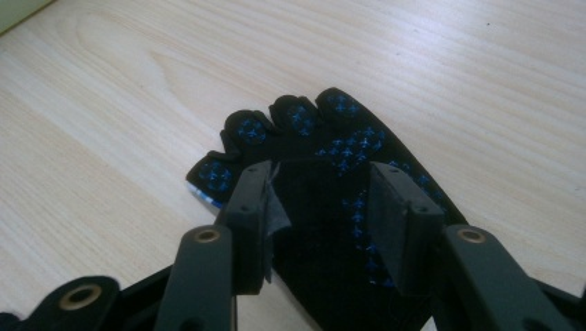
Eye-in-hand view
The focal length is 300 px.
[INFO] range to pixel [528, 156]: 15.0 centimeters
[INFO] measured depth of pixel [183, 258]: 6.1 centimeters
[INFO] viewer distance to pixel [169, 178]: 14.9 centimeters
[INFO] more distant of pixel [53, 120] / pixel [297, 302]: pixel [53, 120]
[INFO] pixel [49, 133] distance from viewpoint: 16.4 centimeters
[INFO] est. distance pixel [528, 156] to pixel [169, 178]: 18.1 centimeters
[INFO] depth to pixel [423, 75]: 17.6 centimeters
[INFO] dist pixel [297, 302] to pixel [423, 75]: 14.3 centimeters
